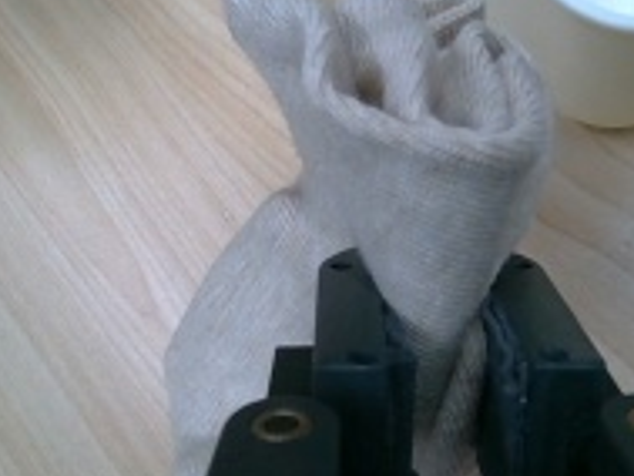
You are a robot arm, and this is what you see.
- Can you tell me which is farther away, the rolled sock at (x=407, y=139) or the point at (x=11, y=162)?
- The point at (x=11, y=162)
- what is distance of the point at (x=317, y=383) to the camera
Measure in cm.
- 7.1 cm
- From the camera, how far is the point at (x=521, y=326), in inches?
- 3.1 in
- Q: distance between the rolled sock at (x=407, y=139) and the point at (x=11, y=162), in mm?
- 218 mm
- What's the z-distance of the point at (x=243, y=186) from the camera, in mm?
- 233 mm
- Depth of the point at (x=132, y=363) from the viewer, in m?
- 0.232 m
